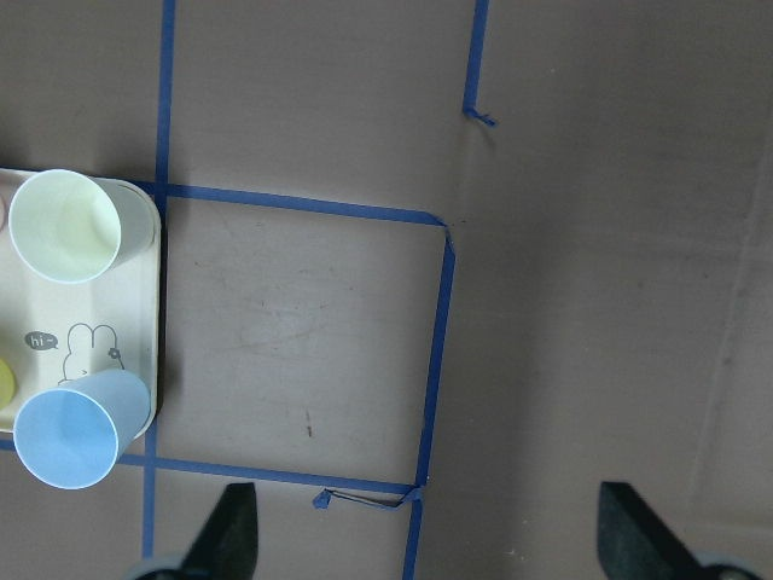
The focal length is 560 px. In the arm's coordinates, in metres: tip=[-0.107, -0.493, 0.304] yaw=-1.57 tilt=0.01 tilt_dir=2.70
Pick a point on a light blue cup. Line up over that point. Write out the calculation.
Light blue cup: at (74, 429)
Going straight down, the gripper lands at: (408, 315)
Offset right in the picture ≈ -0.275 m
Offset up in the picture ≈ -0.085 m
Picture right, in the arm's axes = (cos(yaw), sin(yaw)) = (cos(-1.57), sin(-1.57)) = (0.001, -1.000)
Picture up, in the arm's axes = (-sin(yaw), cos(yaw)) = (1.000, 0.001)
Move = offset right × picture right + offset up × picture up = -0.275 × (0.001, -1.000) + (-0.085) × (1.000, 0.001) = (-0.085, 0.275) m
Target = tip + move = (-0.107, -0.493) + (-0.085, 0.275) = (-0.192, -0.218) m
Distance to move = √((-0.085)² + 0.275²) = 0.288 m
Lined up already (within 0.02 m)? 0.288 ≥ 0.02, so no
